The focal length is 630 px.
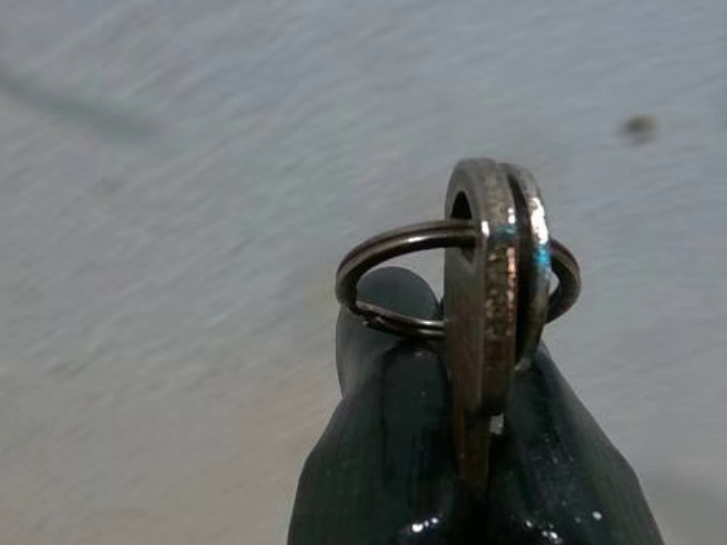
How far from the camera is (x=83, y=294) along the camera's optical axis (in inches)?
6.05

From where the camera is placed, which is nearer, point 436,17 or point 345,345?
point 345,345

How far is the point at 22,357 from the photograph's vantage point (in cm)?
15.7

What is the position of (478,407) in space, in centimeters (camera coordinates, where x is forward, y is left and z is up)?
(6.4, -1.2, -1.4)

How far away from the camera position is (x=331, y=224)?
159 millimetres

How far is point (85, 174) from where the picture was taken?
0.467 ft

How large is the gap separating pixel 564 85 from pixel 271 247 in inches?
3.35

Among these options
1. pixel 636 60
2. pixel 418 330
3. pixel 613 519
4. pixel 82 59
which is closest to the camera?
pixel 613 519

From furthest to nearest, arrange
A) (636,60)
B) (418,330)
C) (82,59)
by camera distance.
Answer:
(636,60) > (82,59) > (418,330)

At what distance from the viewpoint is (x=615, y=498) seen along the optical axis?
0.060 m

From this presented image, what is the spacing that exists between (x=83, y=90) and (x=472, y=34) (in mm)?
87

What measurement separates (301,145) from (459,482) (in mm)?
104

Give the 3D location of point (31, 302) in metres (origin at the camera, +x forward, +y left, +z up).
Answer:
(0.152, 0.079, -0.007)

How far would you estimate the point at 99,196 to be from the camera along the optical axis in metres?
0.145

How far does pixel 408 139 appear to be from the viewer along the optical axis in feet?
0.506

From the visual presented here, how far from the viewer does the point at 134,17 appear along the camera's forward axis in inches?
5.19

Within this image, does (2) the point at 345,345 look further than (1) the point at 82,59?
No

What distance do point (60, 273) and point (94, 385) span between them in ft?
0.106

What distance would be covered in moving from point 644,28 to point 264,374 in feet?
0.444

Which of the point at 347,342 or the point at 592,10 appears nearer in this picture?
the point at 347,342

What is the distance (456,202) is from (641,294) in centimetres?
14.0

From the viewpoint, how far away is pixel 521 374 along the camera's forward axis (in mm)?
69

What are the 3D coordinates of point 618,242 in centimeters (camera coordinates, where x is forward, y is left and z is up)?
(18.1, -7.5, 0.9)
